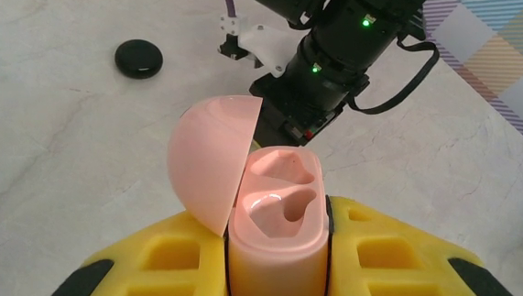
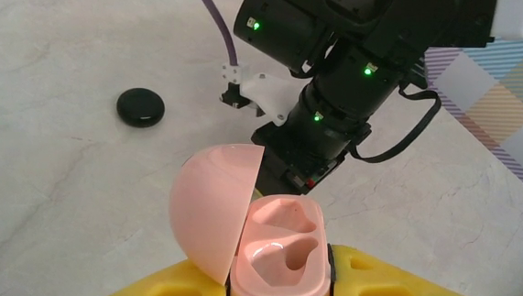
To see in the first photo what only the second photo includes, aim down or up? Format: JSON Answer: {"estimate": "up"}
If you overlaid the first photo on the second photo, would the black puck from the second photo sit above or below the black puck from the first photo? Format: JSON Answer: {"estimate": "below"}
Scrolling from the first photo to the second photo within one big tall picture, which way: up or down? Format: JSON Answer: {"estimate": "up"}
